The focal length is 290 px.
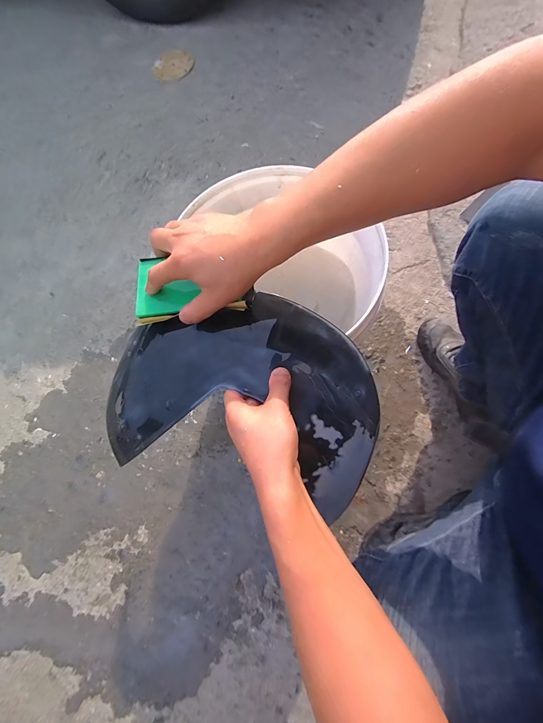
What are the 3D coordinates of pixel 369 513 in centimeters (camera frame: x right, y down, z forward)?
(20.1, 31.3, 58.5)

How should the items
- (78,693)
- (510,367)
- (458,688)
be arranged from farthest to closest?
(78,693)
(510,367)
(458,688)

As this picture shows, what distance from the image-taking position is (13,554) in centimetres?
56.7

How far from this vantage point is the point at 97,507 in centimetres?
60.1

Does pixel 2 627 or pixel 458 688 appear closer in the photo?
pixel 458 688

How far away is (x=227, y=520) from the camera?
0.595 metres

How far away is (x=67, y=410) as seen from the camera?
675 mm

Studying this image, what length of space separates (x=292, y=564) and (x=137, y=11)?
5.595 feet

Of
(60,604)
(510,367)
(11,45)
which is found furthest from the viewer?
(11,45)

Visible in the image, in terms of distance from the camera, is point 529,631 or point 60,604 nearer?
point 529,631

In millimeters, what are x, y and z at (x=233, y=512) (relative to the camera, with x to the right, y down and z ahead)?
(-79, 318, 596)

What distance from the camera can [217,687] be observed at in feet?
1.605

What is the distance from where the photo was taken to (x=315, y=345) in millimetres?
329

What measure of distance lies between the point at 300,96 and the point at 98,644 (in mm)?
1470

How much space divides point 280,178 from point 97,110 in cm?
94.0

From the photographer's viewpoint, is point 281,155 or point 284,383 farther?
point 281,155

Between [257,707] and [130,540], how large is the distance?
35.9cm

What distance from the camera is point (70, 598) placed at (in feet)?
1.775

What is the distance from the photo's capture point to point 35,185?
86.9 centimetres

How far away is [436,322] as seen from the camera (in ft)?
2.126

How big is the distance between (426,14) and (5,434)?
1.837 m

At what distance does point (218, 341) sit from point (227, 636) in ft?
1.843

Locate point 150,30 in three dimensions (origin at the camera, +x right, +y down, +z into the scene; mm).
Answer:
(-434, -1187, 1050)
